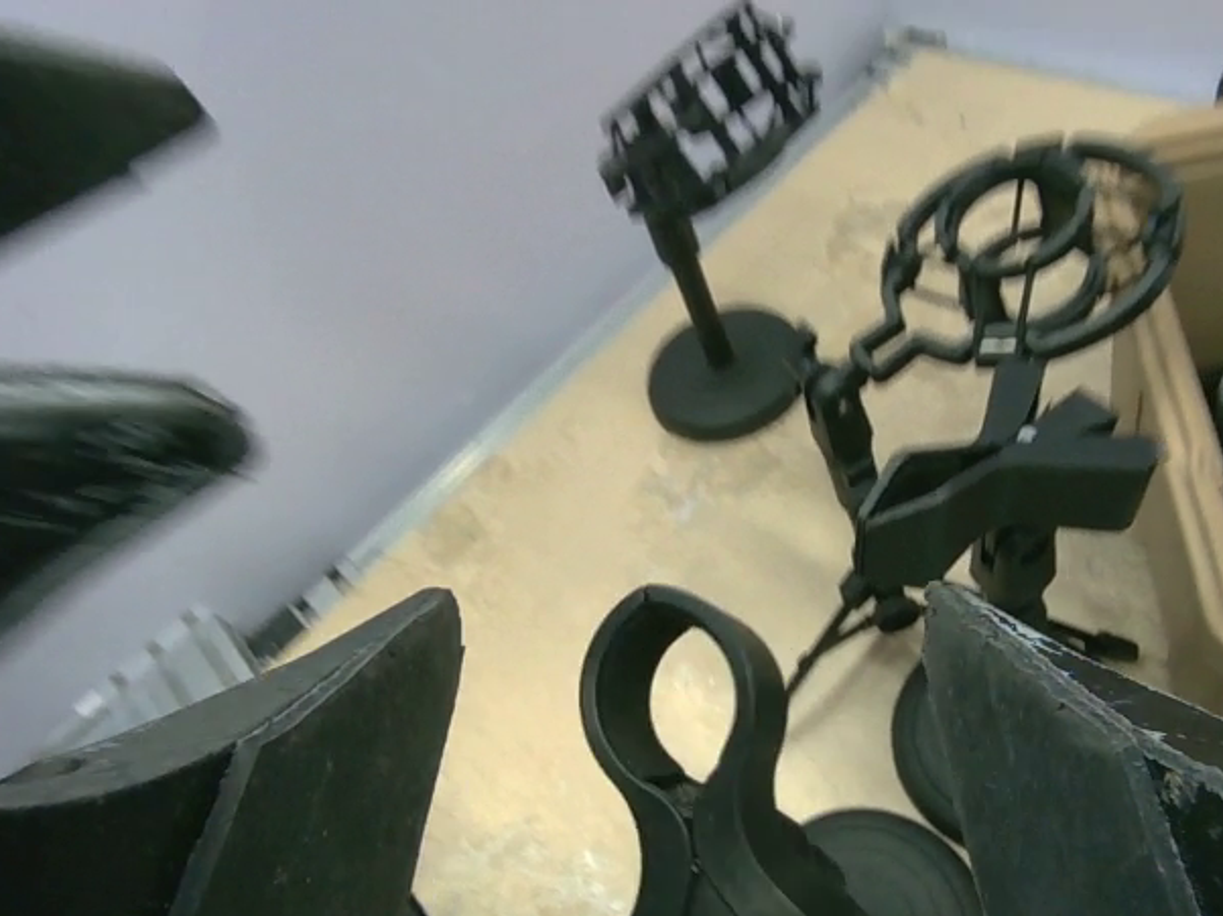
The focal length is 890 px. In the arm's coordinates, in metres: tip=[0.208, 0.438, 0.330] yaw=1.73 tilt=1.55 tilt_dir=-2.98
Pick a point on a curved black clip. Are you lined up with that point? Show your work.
Curved black clip: at (738, 882)
Going straight down, the gripper lands at: (788, 831)
Gap right in the picture ~ -0.010 m
Gap up in the picture ~ -0.014 m
Picture right, in the arm's axes = (cos(yaw), sin(yaw)) = (cos(1.73), sin(1.73)) = (-0.159, 0.987)
Picture up, in the arm's axes = (-sin(yaw), cos(yaw)) = (-0.987, -0.159)
Move = gap right * picture right + gap up * picture up = -0.010 * (-0.159, 0.987) + (-0.014) * (-0.987, -0.159) = (0.015, -0.008) m
Goal = tip + move = (0.208, 0.438) + (0.015, -0.008) = (0.223, 0.430) m
Length of the move = sqrt(0.015**2 + (-0.008)**2) = 0.017 m
Lined up (within 0.02 m)? 0.017 < 0.02, so yes
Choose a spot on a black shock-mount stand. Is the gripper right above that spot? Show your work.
Black shock-mount stand: at (1045, 476)
Going straight down, the gripper lands at: (788, 831)
Gap right in the picture ~ 0.077 m
Gap up in the picture ~ 0.073 m
Picture right, in the arm's axes = (cos(yaw), sin(yaw)) = (cos(1.73), sin(1.73)) = (-0.159, 0.987)
Picture up, in the arm's axes = (-sin(yaw), cos(yaw)) = (-0.987, -0.159)
Move = gap right * picture right + gap up * picture up = 0.077 * (-0.159, 0.987) + 0.073 * (-0.987, -0.159) = (-0.084, 0.064) m
Goal = tip + move = (0.208, 0.438) + (-0.084, 0.064) = (0.124, 0.502) m
Length of the move = sqrt((-0.084)**2 + 0.064**2) = 0.106 m
Lined up (within 0.02 m)? 0.106 >= 0.02, so no
